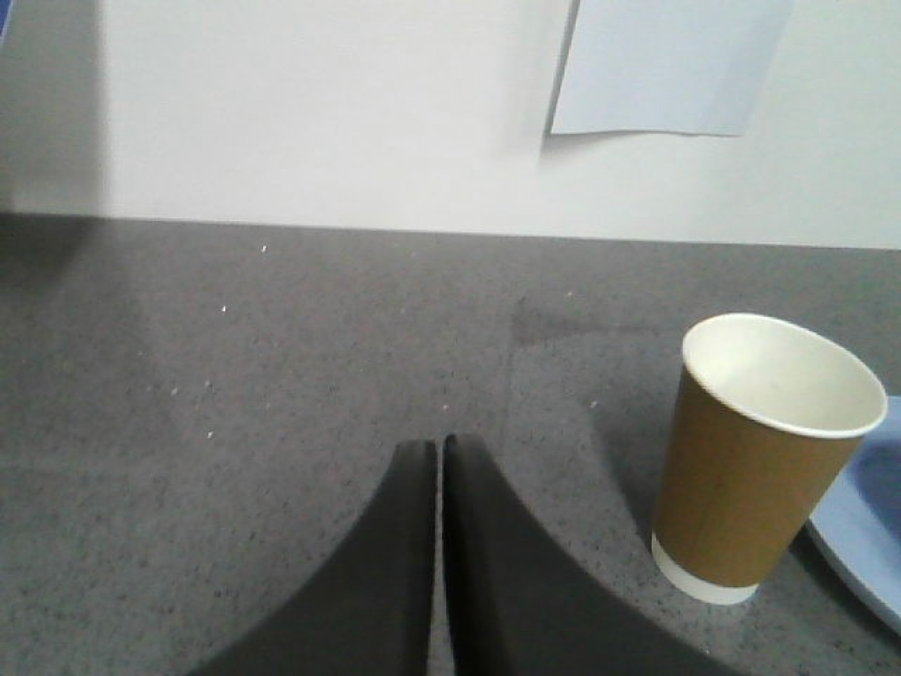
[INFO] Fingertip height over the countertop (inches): 8.7
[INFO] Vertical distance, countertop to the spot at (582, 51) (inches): 7.2
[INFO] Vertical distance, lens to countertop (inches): 12.2
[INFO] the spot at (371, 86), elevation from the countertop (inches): 5.4
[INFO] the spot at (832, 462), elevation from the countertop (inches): 4.2
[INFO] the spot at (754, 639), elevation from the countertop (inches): 0.0
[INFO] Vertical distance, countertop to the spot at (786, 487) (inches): 3.6
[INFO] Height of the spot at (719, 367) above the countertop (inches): 4.0
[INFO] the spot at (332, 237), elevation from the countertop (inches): 0.0
